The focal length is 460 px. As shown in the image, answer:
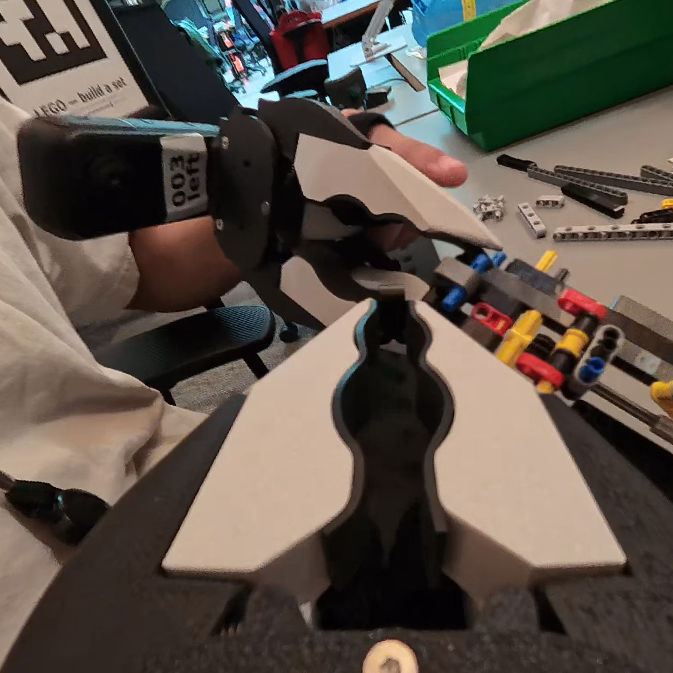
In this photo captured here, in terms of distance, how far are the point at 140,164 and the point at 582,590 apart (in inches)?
8.71

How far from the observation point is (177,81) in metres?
1.306

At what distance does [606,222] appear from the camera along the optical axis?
0.332m

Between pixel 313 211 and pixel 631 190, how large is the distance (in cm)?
28.8

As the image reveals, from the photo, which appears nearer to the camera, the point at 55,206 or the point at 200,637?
the point at 200,637

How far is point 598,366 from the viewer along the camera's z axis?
12.2cm

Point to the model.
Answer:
[623,368]

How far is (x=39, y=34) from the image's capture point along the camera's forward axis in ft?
2.021

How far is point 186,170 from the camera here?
9.34 inches

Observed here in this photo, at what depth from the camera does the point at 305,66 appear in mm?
1591

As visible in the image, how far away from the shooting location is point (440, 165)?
0.699 ft

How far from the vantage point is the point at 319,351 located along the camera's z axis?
11.0 cm

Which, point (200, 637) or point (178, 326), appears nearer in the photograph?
point (200, 637)

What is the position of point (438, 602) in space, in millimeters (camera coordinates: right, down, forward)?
(38, 97, 160)

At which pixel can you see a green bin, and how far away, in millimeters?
[593, 59], 453 millimeters

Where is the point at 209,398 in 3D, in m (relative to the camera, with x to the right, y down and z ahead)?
(-0.398, 0.208, 1.583)

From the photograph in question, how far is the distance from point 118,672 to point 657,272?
0.326 meters

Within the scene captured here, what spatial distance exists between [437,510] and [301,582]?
23 millimetres
